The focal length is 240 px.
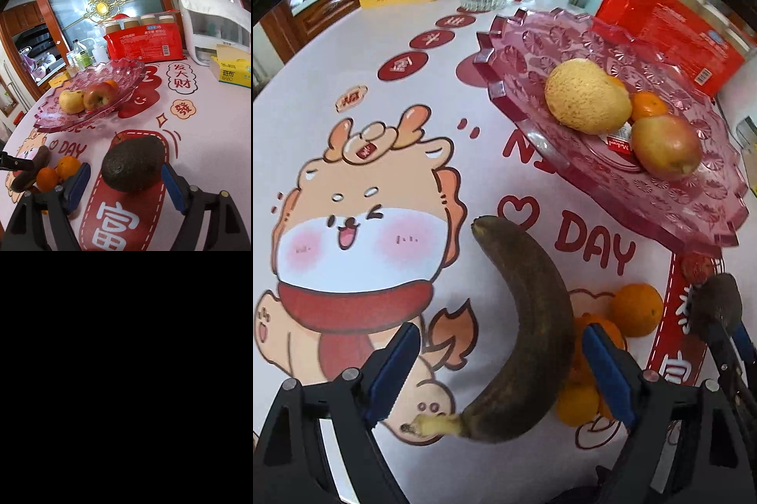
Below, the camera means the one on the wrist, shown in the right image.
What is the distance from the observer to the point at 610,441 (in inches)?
5.83

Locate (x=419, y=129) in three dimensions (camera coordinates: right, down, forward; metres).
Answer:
(-0.071, -0.104, 0.174)

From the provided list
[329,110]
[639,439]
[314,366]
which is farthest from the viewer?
[329,110]

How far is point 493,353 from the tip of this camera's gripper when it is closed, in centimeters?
3.7

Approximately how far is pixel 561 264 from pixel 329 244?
0.178 metres

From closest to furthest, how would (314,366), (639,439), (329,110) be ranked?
(639,439)
(314,366)
(329,110)

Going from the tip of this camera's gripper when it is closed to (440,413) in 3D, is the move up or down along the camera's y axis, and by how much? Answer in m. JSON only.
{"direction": "down", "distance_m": 0.075}

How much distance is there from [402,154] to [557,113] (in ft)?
0.412

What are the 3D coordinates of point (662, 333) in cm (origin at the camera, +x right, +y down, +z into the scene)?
(14.3, 7.1, 17.1)

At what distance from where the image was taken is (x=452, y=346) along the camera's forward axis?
14.9 cm

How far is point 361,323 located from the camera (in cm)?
14.2

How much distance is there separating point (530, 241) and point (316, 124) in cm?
24.8

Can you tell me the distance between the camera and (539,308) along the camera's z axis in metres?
0.119

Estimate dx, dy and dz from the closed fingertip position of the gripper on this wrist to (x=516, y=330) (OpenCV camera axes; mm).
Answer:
(12, 13, 28)

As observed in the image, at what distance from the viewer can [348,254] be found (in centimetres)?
14.9

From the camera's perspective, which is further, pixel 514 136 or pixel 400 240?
pixel 514 136

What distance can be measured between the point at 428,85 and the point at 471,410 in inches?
10.34

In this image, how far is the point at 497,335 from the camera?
0.154 m

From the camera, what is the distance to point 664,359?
0.168 metres

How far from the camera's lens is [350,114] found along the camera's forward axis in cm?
16.9

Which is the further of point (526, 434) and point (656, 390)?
point (526, 434)

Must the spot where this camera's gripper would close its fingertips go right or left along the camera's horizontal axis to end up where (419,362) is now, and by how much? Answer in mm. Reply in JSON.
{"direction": "left", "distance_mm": 55}

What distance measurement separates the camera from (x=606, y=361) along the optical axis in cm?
8.4

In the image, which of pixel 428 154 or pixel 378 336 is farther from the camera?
pixel 428 154

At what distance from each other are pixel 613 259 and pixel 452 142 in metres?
0.159

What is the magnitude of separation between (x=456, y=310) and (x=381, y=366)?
81mm

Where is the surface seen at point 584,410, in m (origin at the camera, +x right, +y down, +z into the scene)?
(0.054, 0.104, 0.126)
